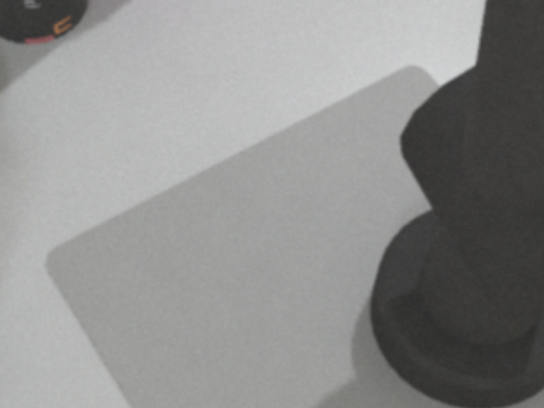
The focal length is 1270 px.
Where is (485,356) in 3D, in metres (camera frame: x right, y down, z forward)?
(0.102, 0.074, 0.620)

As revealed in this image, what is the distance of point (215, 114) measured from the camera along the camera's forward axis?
0.727 meters

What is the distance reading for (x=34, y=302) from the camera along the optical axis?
662mm

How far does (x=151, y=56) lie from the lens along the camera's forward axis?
0.746 meters

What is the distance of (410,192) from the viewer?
70.5 centimetres

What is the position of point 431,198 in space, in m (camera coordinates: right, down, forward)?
(0.068, -0.002, 0.555)

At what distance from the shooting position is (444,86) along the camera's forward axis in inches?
21.21

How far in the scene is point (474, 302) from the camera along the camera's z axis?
0.591 metres

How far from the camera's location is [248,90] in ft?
2.417

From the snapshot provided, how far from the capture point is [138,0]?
766 mm

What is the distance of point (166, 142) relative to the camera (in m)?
0.716
